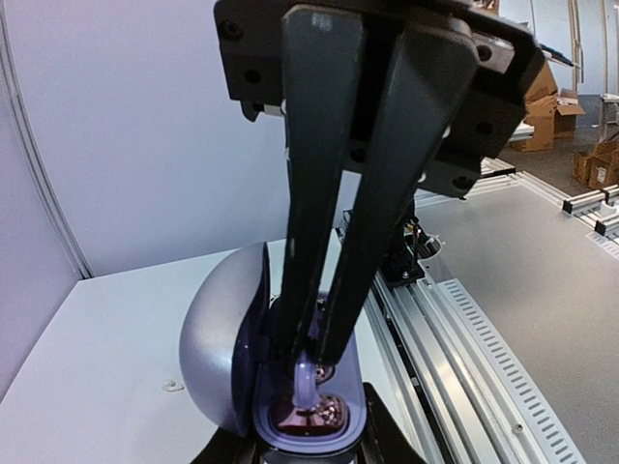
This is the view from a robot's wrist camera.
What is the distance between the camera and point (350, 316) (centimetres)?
6.9 cm
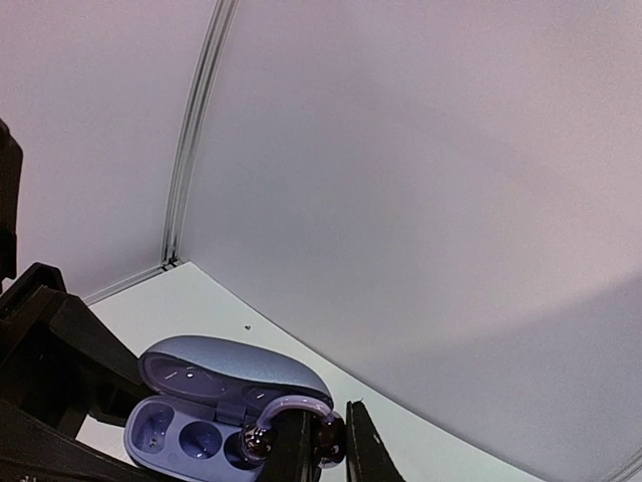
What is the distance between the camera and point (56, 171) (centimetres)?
43.8 cm
